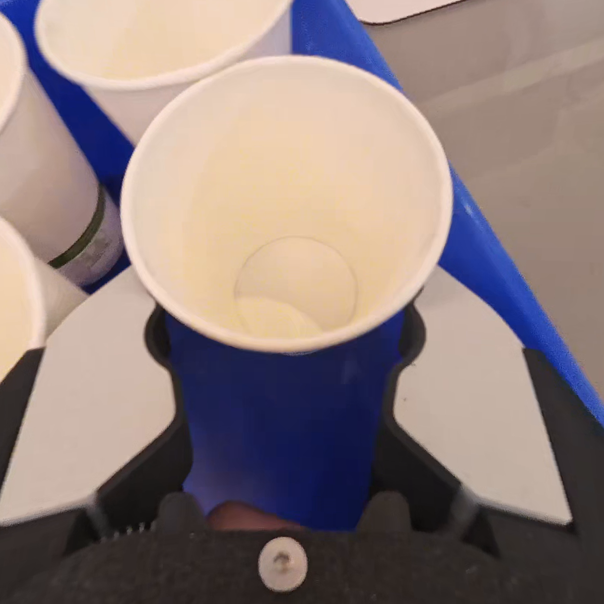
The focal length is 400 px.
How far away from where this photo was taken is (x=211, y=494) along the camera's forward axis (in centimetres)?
18.7

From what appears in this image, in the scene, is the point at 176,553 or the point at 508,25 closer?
the point at 176,553

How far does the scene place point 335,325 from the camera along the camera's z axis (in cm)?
15.9

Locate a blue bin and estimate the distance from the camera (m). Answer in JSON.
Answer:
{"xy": [334, 27], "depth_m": 0.146}

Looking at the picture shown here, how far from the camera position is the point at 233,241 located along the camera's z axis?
0.149 meters

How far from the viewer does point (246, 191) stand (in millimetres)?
137

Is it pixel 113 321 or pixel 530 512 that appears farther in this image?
pixel 113 321

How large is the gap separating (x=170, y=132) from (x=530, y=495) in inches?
4.64

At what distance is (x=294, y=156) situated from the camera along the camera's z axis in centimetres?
13.1

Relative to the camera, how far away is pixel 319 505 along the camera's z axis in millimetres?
186

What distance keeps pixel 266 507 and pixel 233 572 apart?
0.150 m

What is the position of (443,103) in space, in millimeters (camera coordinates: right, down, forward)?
(89, -126, 252)

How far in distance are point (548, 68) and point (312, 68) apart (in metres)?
0.226

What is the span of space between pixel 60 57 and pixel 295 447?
0.585ft

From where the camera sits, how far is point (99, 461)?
6.4 cm

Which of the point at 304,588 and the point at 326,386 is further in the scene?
the point at 326,386

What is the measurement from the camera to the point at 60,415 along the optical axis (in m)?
0.072

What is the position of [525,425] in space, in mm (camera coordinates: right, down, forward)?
(39, 22, 73)
